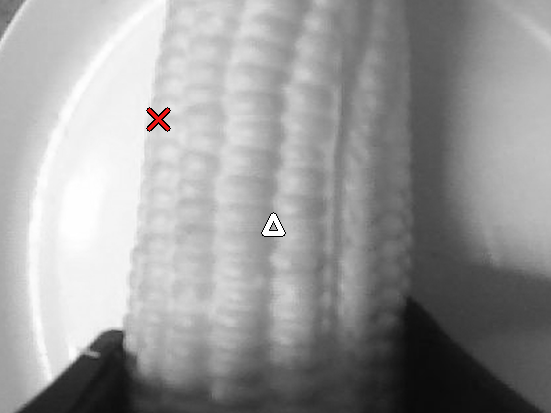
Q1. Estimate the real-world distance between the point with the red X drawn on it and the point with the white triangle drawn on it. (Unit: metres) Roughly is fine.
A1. 0.03m

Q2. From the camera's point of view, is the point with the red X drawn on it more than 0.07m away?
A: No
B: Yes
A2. B

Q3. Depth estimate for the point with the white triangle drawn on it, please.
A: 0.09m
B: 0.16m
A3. A

